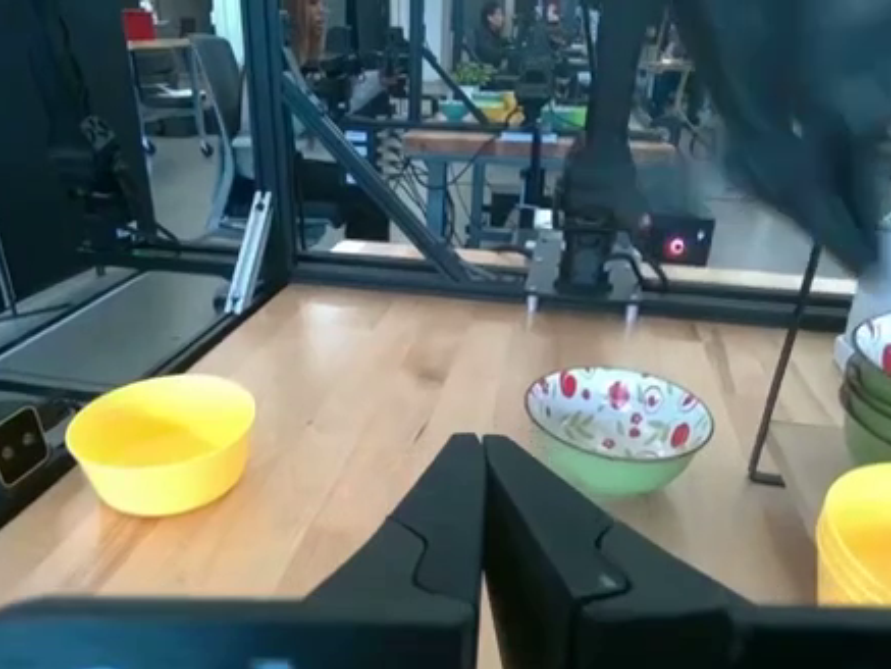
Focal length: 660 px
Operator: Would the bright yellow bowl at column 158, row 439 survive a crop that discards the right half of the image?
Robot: yes
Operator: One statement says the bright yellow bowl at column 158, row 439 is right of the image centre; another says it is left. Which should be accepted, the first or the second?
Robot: the second
